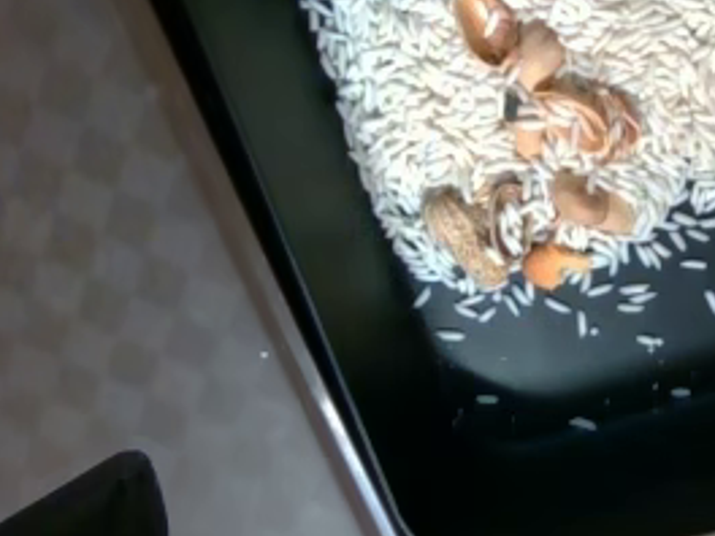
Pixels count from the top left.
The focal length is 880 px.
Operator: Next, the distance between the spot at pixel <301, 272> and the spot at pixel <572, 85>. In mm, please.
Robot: The distance is about 76 millimetres.
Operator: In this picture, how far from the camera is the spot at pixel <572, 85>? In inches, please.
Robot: Close to 7.6 inches.
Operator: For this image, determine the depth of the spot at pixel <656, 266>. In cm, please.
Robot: Depth: 20.7 centimetres.
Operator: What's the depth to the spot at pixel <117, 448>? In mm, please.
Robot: Depth: 256 millimetres.
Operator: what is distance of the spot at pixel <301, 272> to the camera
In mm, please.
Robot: 212 millimetres.
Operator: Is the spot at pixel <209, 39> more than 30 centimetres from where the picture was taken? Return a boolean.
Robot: False
